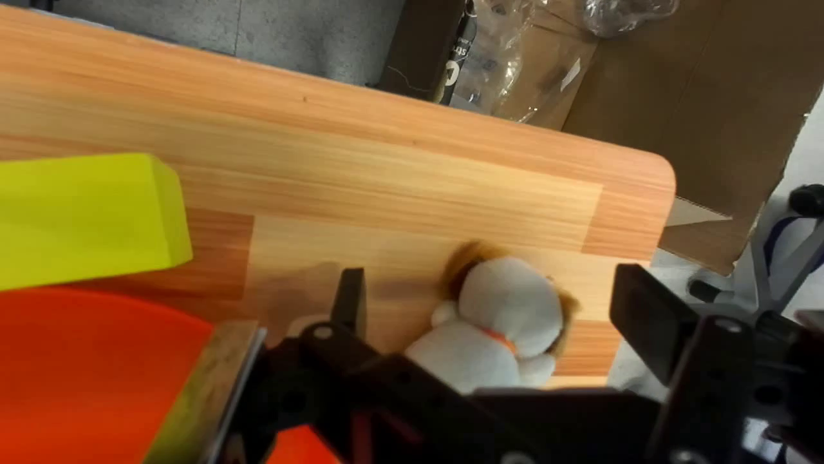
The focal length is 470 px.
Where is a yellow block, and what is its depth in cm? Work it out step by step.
Position in the image: (80, 220)
Edges: (82, 156), (97, 277)
Apparent span = √((97 - 82)² + (277 - 156)²) = 122 px
True span ≈ 2.8 cm
Depth = focal length · true span / apparent span = 470 · 2.8 / 122 = 10.8 cm
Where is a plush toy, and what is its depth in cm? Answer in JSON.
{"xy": [509, 310], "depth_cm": 17.0}
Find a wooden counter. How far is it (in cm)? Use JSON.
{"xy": [387, 167], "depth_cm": 16.2}
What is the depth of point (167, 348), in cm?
15.3
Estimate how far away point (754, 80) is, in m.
0.56
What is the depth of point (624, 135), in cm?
70.3
